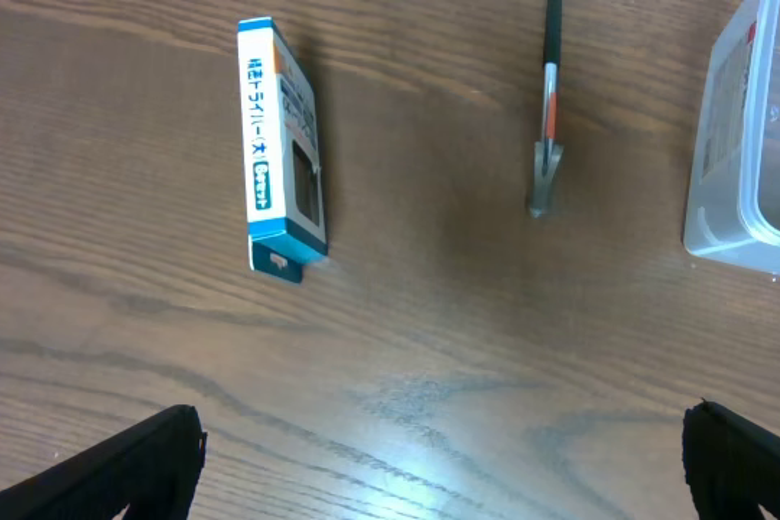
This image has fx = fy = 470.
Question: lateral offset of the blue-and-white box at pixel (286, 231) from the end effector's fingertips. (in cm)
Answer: Around 8.8 centimetres to the left.

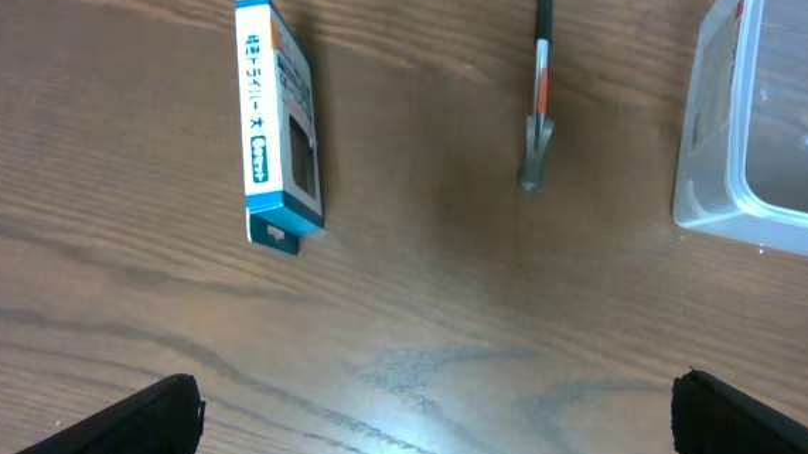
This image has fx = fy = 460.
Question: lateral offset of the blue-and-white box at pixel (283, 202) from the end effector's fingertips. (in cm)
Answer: Around 8.8 centimetres to the left.

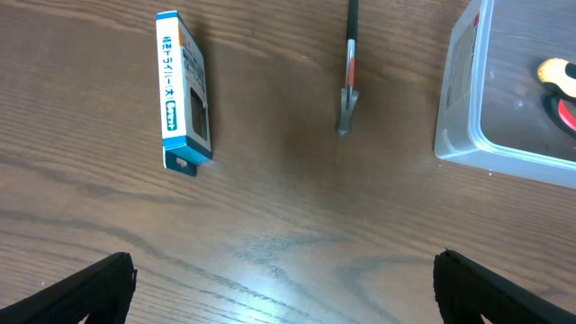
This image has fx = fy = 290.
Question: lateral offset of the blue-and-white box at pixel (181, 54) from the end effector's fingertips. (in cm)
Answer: Around 9.9 centimetres to the left.

